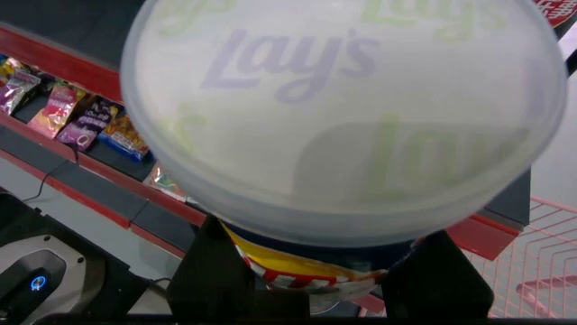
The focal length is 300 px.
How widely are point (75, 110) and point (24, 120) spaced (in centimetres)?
16.3

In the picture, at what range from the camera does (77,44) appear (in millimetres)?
392

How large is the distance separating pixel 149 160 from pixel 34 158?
0.89 meters

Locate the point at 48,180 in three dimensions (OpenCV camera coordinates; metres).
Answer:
(-1.019, 0.073, 1.265)

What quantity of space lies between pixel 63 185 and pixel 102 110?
0.57 metres

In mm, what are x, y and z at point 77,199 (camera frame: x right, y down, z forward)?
(-874, 150, 1235)

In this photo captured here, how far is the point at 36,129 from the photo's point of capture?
85.3 centimetres

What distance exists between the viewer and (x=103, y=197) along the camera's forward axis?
46.67 inches

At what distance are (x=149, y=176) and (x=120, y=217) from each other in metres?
0.52

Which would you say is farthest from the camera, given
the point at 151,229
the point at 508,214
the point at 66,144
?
the point at 151,229

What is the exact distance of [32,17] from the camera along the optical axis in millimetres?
432

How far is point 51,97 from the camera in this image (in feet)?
2.91

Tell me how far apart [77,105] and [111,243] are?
56.6cm

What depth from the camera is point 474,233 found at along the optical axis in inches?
10.51

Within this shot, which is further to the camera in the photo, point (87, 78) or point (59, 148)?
point (59, 148)

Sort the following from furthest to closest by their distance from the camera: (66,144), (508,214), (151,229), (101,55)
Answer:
(151,229), (66,144), (101,55), (508,214)

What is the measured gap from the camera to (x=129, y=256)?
1.13 meters

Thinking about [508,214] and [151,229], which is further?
[151,229]

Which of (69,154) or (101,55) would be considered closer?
(101,55)

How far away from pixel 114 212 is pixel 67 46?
3.022 ft

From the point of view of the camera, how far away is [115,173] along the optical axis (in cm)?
77.8

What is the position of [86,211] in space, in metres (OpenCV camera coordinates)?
(-0.825, 0.200, 1.218)

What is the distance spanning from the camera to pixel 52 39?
0.40 meters
